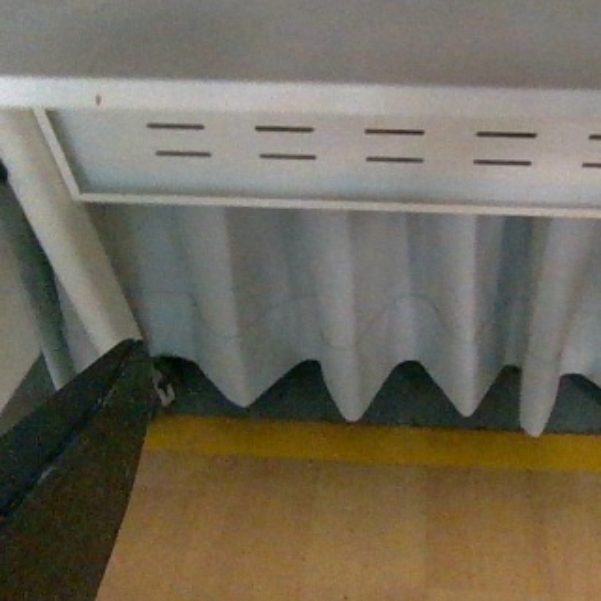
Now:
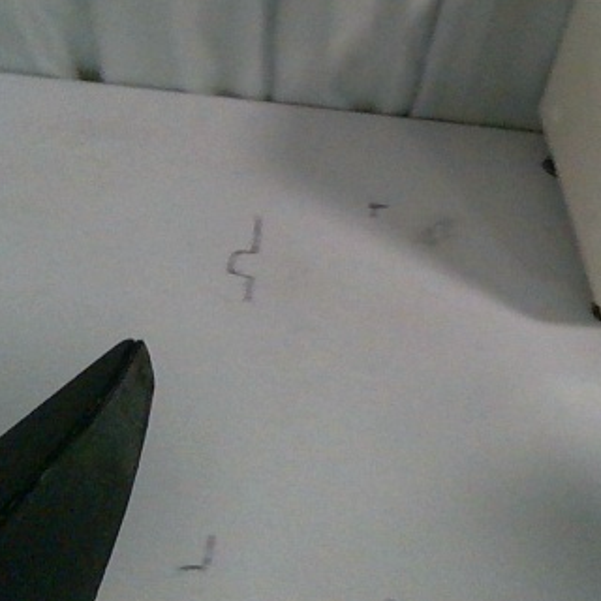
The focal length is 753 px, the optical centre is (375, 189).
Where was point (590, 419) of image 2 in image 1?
out of view
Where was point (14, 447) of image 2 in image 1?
on the gripper
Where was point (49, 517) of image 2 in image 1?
on the gripper
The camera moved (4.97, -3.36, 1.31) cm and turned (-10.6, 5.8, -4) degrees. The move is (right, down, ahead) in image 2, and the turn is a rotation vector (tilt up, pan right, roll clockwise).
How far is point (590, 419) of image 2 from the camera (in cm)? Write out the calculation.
In image 1: out of view, so can't triangulate
Estimated depth ≈ 40.1 cm
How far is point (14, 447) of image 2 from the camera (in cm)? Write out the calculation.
In image 1: it moves with the camera, so can't triangulate
Estimated depth ≈ 7.6 cm
